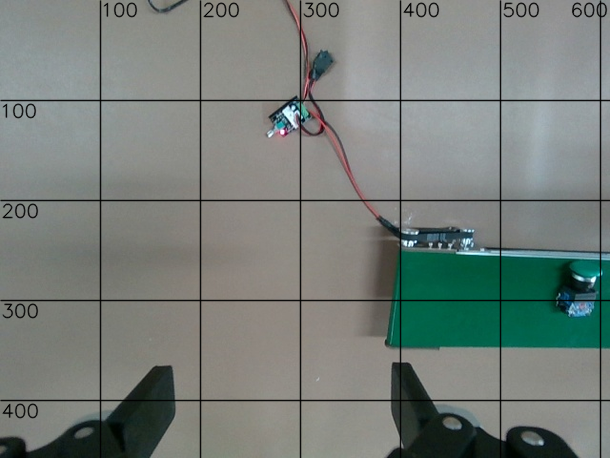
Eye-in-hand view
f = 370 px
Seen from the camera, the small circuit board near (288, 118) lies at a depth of 51.1cm.
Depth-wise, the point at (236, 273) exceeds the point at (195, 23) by 9.0cm.
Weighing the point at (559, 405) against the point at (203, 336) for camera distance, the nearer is the point at (203, 336).
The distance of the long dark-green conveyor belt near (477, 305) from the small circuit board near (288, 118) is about 38.6cm.
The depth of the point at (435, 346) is 55.3cm.
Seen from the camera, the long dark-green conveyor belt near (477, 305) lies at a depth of 54.5cm.
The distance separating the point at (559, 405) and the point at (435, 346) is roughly 35.2cm.
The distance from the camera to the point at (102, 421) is 11.0cm.
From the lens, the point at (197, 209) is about 54.4cm away.
